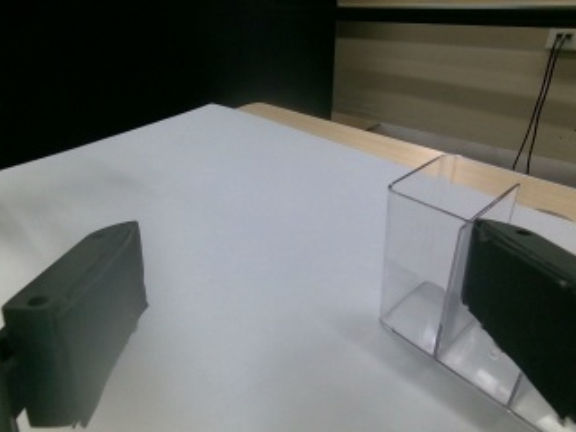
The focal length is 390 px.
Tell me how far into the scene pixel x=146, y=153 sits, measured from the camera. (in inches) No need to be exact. 21 in
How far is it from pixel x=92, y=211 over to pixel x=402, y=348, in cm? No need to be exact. 34 cm
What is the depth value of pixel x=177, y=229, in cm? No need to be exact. 37 cm
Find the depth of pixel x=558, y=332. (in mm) 71 mm
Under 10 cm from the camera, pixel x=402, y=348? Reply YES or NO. NO
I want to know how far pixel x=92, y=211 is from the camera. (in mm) 409 mm
